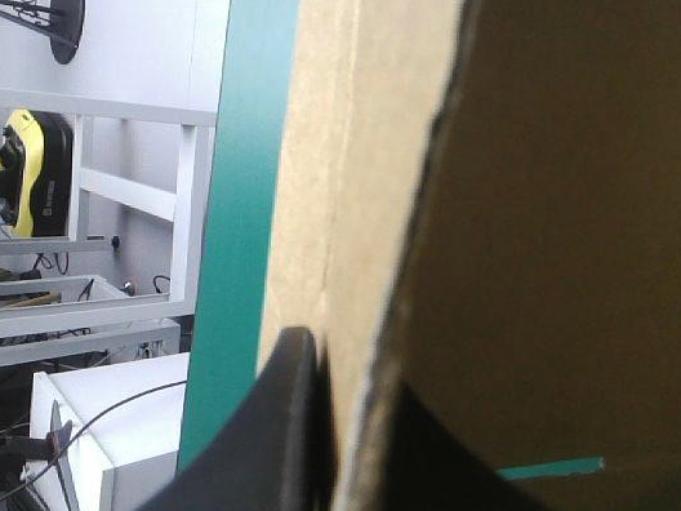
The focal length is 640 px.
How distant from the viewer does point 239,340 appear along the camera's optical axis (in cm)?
43.3

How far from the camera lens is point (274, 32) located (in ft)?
1.330

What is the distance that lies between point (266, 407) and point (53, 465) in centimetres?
130.6

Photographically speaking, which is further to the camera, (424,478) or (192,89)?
(192,89)

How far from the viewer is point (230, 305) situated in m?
0.442

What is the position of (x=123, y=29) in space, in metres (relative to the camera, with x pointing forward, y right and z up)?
(2.037, -0.715, 0.746)

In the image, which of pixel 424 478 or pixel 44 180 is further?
pixel 44 180

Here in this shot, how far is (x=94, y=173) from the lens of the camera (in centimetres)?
202.4

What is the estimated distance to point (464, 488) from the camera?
0.070 metres

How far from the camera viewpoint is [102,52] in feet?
7.072

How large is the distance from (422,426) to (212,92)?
1633 mm

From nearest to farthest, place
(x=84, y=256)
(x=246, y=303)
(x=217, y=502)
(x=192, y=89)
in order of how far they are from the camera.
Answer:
(x=217, y=502) < (x=246, y=303) < (x=192, y=89) < (x=84, y=256)

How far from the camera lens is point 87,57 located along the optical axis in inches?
88.55

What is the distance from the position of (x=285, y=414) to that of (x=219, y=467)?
1.3 centimetres

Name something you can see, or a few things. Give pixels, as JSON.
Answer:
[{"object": "board", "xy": [534, 183]}]

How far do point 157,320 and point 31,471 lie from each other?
0.529 meters

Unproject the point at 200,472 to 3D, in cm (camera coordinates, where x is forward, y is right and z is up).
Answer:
(7.4, -1.6, -2.4)

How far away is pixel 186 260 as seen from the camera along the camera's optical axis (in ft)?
5.293
